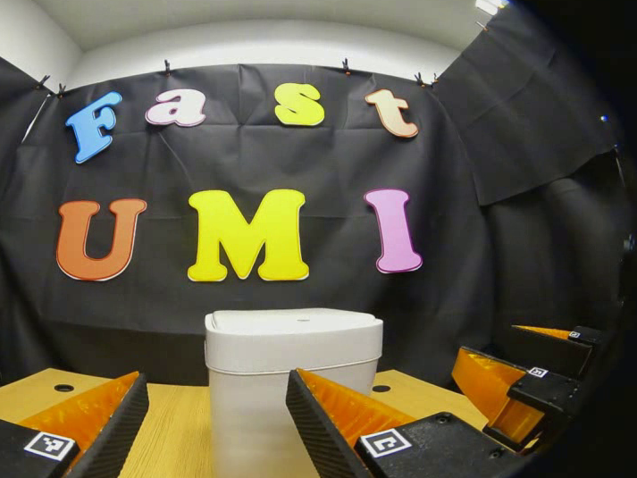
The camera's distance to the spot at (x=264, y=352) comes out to twenty-three centimetres.
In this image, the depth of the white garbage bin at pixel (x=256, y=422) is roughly twenty-two centimetres.
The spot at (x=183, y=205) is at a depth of seventy-six centimetres.
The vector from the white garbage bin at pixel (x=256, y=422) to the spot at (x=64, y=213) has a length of eighty-eight centimetres.
